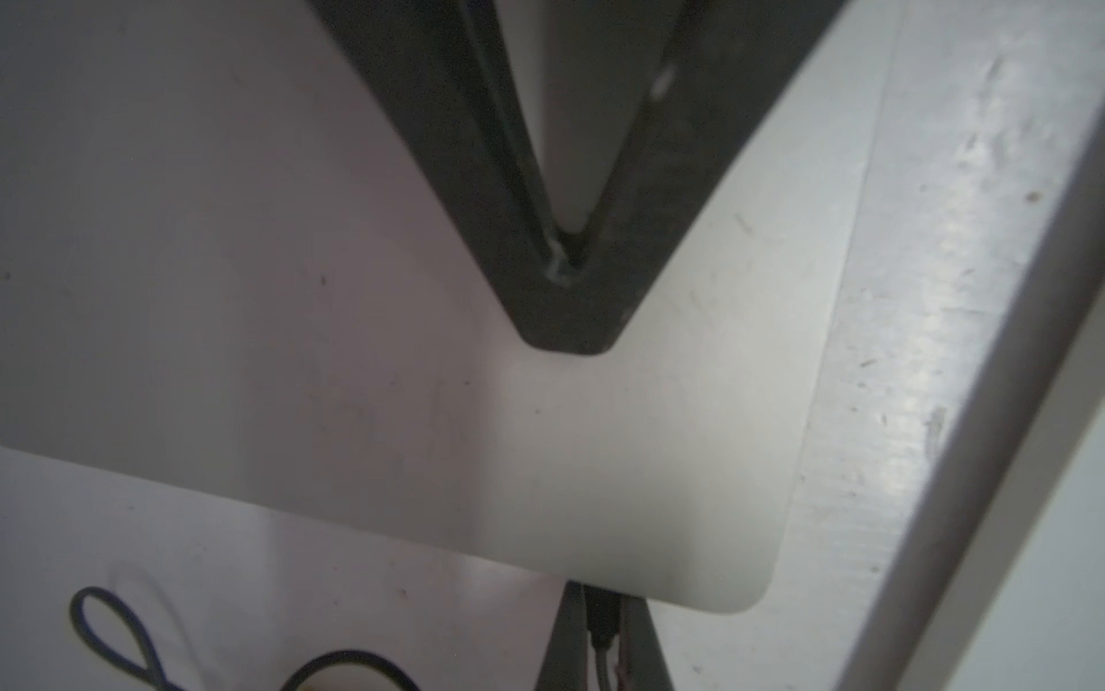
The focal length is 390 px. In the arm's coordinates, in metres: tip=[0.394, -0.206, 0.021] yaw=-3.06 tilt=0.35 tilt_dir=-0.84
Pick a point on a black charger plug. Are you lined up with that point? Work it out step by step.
Black charger plug: at (600, 617)
Going straight down, the gripper lands at: (577, 573)
Error right in the image ≈ 0.006 m
Error up in the image ≈ -0.007 m
Image right, in the arm's axes = (cos(yaw), sin(yaw)) = (cos(-3.06), sin(-3.06)) = (-0.997, -0.082)
Image up, in the arm's axes = (-sin(yaw), cos(yaw)) = (0.082, -0.997)
Move = error right × image right + error up × image up = 0.006 × (-0.997, -0.082) + (-0.007) × (0.082, -0.997) = (-0.007, 0.006) m
Goal = tip + move = (0.394, -0.206) + (-0.007, 0.006) = (0.387, -0.200) m
Length of the move = √((-0.007)² + 0.006²) = 0.009 m
Lined up (within 0.02 m)? 0.009 < 0.02, so yes
